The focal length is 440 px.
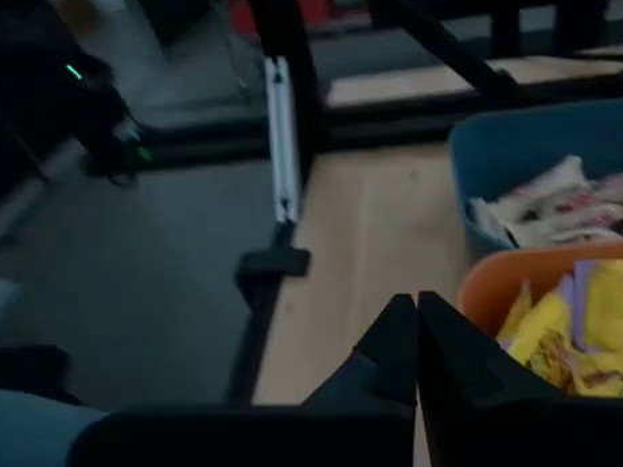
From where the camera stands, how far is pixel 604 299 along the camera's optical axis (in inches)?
8.20

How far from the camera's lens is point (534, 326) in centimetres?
19.2

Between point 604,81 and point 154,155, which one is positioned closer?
point 604,81

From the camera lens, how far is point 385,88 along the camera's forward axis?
1.806 feet

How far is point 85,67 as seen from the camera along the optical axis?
19.69 inches

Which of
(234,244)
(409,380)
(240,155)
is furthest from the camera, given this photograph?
(240,155)

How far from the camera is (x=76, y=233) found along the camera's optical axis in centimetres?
198.4

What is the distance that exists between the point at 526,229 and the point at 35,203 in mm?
2504

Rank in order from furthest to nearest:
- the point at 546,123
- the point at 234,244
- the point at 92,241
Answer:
the point at 92,241
the point at 234,244
the point at 546,123

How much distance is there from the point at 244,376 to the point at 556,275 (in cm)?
20.5

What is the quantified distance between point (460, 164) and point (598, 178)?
117mm

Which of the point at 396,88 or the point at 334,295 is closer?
the point at 334,295

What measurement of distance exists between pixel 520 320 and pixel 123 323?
4.711ft

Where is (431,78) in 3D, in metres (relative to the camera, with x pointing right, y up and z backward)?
(0.155, 0.200, -0.549)

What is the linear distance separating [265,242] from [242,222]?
4.8cm

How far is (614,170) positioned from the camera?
316mm

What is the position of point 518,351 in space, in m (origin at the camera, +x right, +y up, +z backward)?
(0.093, -0.053, -0.186)

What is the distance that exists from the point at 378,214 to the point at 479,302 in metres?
0.172

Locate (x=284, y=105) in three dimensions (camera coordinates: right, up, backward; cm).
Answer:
(-2.4, 12.0, -41.7)

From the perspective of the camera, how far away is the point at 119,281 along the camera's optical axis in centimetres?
162.2

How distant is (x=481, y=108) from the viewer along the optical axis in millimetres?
444

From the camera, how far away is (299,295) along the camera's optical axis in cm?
34.0

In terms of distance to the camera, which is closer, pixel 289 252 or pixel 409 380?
pixel 409 380
